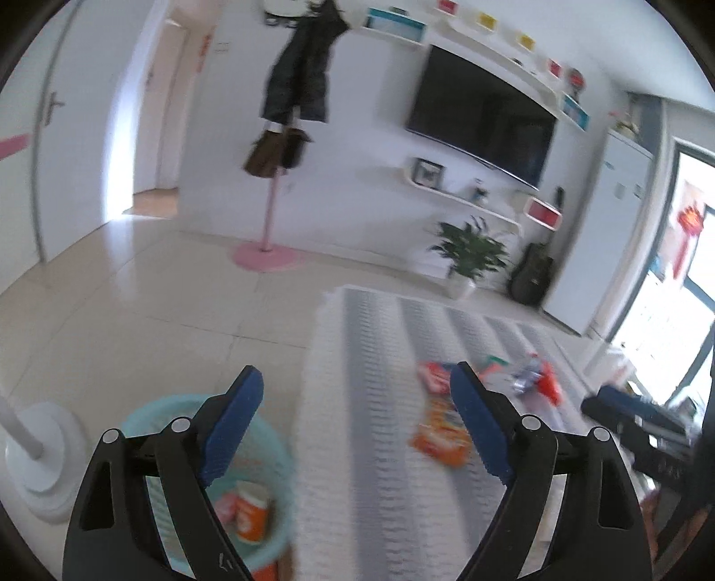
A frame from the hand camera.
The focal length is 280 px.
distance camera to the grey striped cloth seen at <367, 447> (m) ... 0.29
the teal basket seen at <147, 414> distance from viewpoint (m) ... 0.28
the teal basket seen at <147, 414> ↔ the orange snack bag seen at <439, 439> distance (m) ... 0.41
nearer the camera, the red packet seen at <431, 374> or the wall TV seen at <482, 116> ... red packet
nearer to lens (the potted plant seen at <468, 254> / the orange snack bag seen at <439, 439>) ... orange snack bag
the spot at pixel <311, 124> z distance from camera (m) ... 1.37
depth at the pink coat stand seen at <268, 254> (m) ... 1.52
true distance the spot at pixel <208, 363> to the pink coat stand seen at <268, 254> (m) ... 0.86
